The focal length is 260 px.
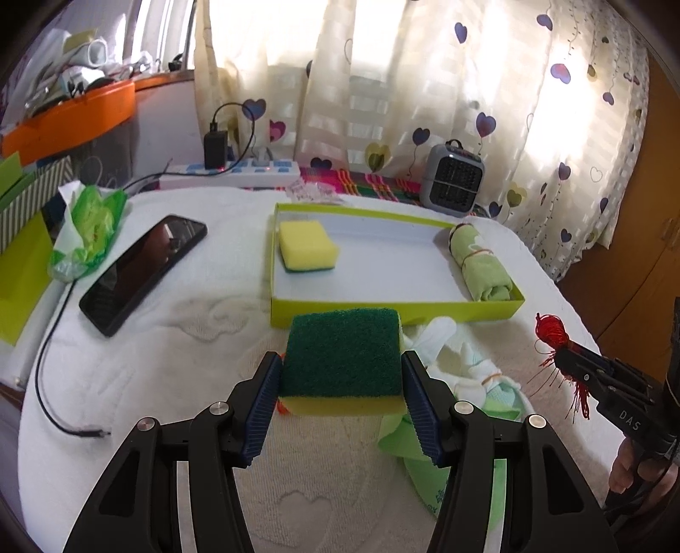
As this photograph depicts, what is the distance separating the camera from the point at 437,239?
349 millimetres

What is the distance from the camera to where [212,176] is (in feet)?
1.213

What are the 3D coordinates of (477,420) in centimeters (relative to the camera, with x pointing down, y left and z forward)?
(4.1, -4.3, 6.6)

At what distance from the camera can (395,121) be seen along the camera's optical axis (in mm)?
449

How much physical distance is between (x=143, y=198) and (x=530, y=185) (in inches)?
35.80

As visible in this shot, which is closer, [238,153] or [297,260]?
[297,260]

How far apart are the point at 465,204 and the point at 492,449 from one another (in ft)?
1.602

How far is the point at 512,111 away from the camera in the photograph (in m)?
0.399

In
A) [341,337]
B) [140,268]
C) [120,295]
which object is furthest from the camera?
[140,268]

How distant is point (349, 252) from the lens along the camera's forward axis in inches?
11.48

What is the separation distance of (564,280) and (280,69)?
3.786 ft

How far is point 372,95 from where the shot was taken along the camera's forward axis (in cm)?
41.0

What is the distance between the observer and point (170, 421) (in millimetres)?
135

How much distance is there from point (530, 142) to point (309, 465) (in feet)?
2.620

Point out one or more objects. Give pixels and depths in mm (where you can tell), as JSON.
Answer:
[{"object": "lime tray", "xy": [453, 312]}, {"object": "yellow sponge", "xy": [307, 252], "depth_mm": 237}, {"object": "green-topped sponge", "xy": [342, 356], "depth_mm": 112}, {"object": "white towel", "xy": [170, 374], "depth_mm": 159}, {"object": "rolled green cloth", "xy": [480, 269], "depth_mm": 266}]

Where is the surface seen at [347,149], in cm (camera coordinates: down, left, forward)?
(-29.0, -1.6, 48.8)

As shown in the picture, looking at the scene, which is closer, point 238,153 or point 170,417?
point 170,417

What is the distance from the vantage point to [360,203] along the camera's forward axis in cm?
40.7
